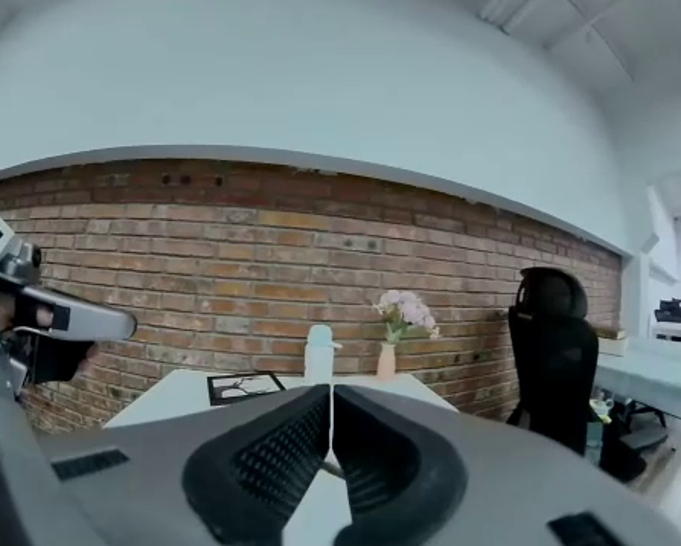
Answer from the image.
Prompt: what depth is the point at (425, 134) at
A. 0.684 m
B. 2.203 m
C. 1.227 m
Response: A. 0.684 m

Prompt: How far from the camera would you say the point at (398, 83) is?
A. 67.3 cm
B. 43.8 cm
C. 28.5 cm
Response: A. 67.3 cm

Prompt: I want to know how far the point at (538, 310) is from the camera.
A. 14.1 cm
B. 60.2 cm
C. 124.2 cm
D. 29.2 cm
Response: B. 60.2 cm

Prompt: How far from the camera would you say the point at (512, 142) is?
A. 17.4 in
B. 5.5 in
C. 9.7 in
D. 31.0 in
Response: D. 31.0 in

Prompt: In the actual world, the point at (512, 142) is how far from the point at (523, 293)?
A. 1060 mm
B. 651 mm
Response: B. 651 mm

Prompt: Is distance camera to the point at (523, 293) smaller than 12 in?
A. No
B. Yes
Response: A. No

